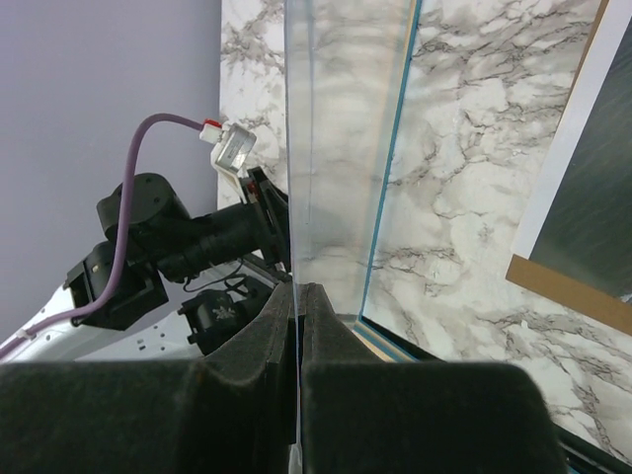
- the spot at column 570, row 435 depth: 31 cm.
- the spot at column 265, row 348 distance from lens: 8 cm.
- estimated 3D distance, the spot at column 570, row 435 to the spot at column 16, row 234: 80 cm.
- camera depth of the spot at column 455, row 61: 35 cm.
- the spot at column 16, row 234 z-depth: 64 cm.
- the spot at column 47, row 127 camera depth: 63 cm.
- the spot at column 355, row 304 depth (from camera): 48 cm.
